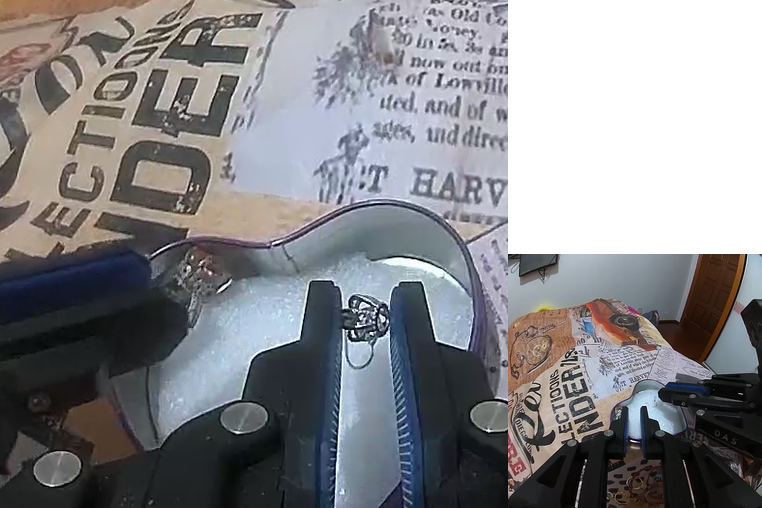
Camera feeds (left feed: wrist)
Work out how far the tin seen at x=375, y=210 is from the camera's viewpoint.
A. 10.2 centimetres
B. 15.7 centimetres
B.
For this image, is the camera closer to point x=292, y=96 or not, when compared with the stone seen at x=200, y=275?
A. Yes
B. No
B.
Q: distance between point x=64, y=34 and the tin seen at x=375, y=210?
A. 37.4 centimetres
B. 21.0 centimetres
A.
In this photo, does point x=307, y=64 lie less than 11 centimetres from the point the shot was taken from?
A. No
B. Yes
A.
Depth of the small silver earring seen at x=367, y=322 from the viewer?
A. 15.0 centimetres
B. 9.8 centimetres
A.
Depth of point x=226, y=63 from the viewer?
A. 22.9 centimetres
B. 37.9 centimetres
A.
